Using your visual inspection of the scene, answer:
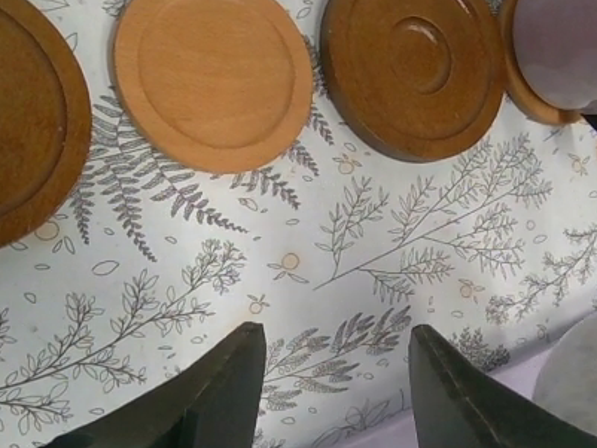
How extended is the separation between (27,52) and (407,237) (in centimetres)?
19.1

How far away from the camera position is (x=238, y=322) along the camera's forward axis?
0.27 meters

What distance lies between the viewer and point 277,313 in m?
0.28

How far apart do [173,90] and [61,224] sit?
0.07 m

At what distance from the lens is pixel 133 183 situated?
0.26 meters

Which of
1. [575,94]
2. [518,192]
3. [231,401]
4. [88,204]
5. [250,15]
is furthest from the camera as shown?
[518,192]

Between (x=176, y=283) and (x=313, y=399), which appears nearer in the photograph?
(x=176, y=283)

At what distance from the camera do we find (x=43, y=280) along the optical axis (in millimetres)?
240

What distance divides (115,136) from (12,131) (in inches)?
1.52

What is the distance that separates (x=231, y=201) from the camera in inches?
10.67

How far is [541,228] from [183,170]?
0.21 m

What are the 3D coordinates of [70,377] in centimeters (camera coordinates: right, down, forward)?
(-9.3, 6.3, 24.2)

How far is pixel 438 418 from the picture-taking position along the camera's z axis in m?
0.10

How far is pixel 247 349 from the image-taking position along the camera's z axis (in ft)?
0.41

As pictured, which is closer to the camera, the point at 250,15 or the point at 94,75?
the point at 94,75

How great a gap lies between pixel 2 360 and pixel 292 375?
12.3 cm

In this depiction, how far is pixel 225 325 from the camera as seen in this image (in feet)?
0.88

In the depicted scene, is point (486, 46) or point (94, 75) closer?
point (94, 75)

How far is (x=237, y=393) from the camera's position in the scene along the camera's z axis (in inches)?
4.54

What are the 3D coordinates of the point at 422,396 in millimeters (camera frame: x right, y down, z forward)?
(28, 40, 128)

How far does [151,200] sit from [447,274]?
161 mm

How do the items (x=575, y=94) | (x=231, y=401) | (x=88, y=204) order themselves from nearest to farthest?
(x=231, y=401)
(x=88, y=204)
(x=575, y=94)

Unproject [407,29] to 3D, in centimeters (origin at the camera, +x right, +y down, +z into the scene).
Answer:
(5.7, -10.1, 30.4)
